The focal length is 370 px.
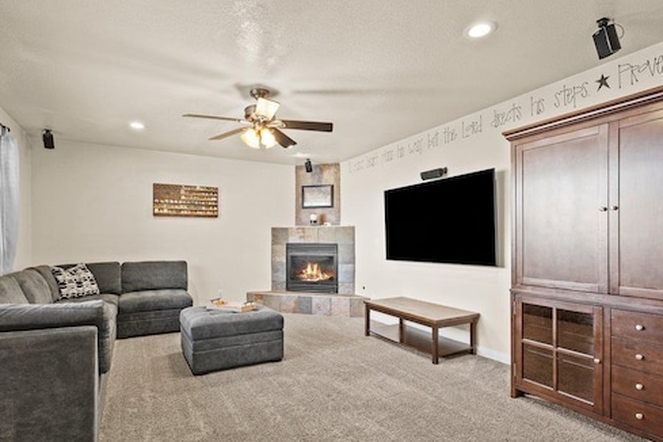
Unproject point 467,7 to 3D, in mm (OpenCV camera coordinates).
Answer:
(770, -1213, 2173)

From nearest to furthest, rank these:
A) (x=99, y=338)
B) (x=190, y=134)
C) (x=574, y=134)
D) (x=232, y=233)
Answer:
(x=99, y=338) → (x=574, y=134) → (x=190, y=134) → (x=232, y=233)

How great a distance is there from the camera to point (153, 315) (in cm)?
447

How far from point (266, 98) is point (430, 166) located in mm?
2173

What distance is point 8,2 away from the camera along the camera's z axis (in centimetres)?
206

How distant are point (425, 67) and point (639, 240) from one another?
6.05 ft

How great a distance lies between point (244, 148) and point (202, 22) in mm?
3165

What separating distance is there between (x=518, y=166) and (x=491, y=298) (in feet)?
4.88

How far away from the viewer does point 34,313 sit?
1795mm

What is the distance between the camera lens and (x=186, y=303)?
466cm

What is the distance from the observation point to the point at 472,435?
220 cm

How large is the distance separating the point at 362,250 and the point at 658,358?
13.0 ft

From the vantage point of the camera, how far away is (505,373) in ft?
10.6

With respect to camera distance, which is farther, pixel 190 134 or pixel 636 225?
pixel 190 134

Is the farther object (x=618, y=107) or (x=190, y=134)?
(x=190, y=134)

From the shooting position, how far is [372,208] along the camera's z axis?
5.57 meters

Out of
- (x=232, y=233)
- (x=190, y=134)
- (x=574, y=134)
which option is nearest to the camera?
(x=574, y=134)

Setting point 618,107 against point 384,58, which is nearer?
point 618,107

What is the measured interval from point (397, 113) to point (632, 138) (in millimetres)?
2149

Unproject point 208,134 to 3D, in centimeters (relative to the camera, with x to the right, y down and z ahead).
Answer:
(-157, -108, 467)

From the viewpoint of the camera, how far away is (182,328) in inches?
143

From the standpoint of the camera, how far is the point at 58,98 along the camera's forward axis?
347cm

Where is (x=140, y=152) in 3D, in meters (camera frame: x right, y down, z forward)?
(-2.84, -1.00, 5.44)
